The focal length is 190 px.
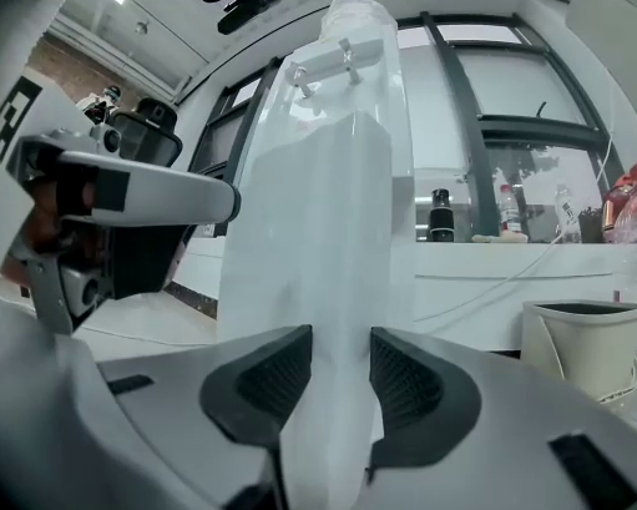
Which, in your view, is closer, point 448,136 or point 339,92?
point 339,92

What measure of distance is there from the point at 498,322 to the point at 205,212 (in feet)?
1.87

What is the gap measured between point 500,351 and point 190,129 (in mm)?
3093

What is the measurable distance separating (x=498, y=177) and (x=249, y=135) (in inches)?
74.29

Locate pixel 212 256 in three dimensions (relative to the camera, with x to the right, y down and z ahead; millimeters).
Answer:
(-529, 13, 892)

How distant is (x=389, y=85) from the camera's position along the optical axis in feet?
0.70

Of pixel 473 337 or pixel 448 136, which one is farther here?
pixel 448 136

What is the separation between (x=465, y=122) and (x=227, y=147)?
2.12 m

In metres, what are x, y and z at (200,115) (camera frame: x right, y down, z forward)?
(-1.589, -1.749, 1.873)

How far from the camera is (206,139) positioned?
1.97m

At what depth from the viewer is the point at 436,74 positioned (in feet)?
2.48

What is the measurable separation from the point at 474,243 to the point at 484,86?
114.1 cm

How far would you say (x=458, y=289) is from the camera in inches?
15.24

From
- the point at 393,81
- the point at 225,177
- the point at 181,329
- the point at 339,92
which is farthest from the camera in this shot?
the point at 225,177

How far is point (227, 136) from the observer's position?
1811 mm

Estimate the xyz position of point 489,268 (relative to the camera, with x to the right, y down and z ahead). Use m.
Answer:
(0.414, 0.043, 0.355)

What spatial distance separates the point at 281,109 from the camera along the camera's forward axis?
0.33 m

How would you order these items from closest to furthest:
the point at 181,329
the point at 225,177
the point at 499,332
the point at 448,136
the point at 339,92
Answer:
the point at 339,92 < the point at 499,332 < the point at 181,329 < the point at 448,136 < the point at 225,177

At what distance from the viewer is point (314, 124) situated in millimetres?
296

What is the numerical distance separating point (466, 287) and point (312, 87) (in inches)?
23.18

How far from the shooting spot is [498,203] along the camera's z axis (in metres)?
0.54

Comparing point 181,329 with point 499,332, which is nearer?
point 499,332

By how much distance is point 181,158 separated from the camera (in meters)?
1.83
